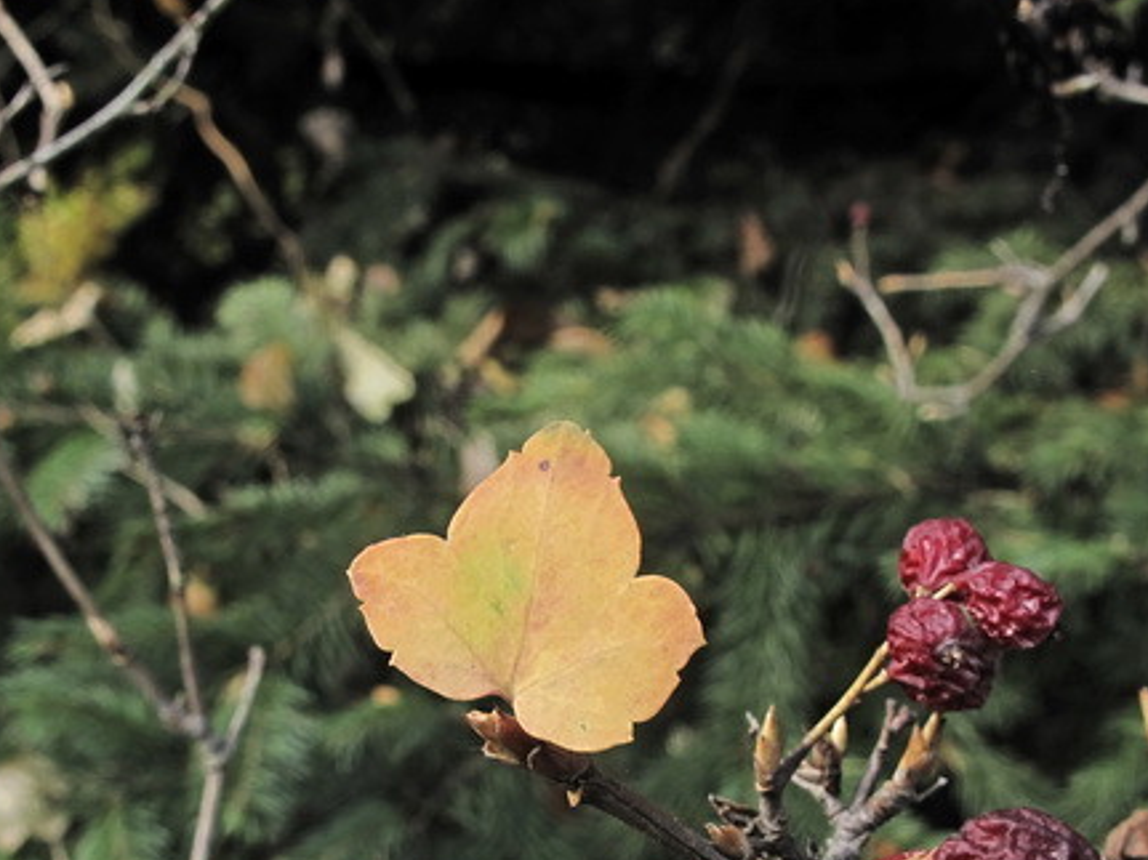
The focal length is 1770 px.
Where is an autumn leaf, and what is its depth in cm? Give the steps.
Position in the image: (536, 600)
Endpoints: (374, 544), (683, 664)
Size in pixels = √((683 - 374)² + (664 - 544)²) = 331 px
True size ≈ 2.3 cm
Distance = focal length × true size / size in pixels = 1770 × 2.3 / 331 = 12.3 cm
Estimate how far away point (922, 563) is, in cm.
15.2
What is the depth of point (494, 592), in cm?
12.4
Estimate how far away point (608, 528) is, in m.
0.12
